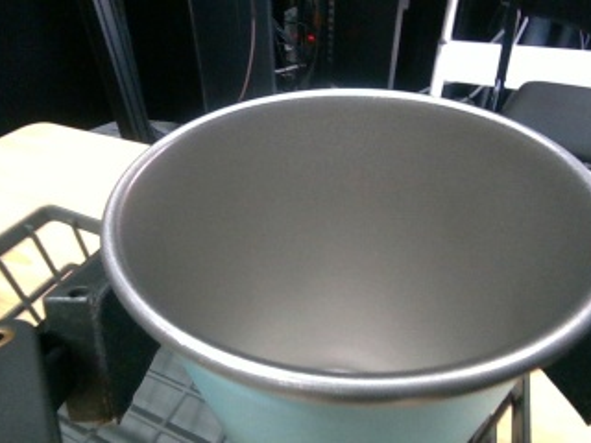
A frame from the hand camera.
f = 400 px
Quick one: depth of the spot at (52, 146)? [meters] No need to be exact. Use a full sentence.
The distance between the lens and the spot at (52, 146) is 0.48 meters.
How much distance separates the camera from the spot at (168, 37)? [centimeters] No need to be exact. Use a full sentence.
The distance from the camera to the spot at (168, 37) is 132 centimeters.
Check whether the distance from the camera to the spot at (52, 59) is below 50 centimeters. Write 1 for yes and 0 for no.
0
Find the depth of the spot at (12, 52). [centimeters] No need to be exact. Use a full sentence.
The distance from the camera to the spot at (12, 52) is 109 centimeters.
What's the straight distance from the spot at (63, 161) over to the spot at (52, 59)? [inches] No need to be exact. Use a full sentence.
In the real scene, the spot at (63, 161) and the spot at (52, 59) are separated by 38 inches, point to point.
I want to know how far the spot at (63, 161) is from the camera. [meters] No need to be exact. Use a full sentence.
The range from the camera to the spot at (63, 161) is 0.45 meters.
